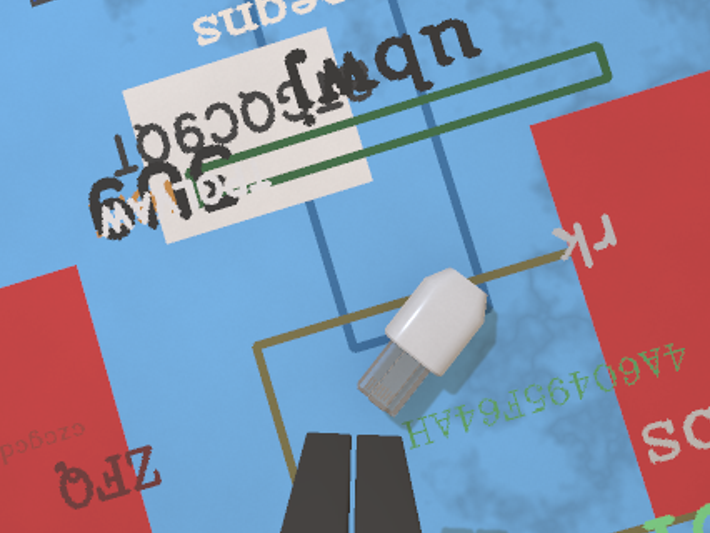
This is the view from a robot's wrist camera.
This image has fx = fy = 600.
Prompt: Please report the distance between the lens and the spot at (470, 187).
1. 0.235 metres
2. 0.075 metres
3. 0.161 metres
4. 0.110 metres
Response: 3

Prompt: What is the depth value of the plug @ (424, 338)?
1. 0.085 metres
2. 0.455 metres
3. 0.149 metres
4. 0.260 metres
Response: 3

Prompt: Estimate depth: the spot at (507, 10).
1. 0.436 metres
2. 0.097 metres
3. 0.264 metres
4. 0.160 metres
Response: 4

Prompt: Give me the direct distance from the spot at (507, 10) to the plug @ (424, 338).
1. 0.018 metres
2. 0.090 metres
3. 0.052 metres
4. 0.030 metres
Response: 2

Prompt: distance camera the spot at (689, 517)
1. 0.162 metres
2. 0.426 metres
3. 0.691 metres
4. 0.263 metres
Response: 1

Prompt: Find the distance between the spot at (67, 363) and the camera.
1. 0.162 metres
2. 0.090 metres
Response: 1

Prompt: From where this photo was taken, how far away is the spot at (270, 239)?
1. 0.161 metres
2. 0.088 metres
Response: 1

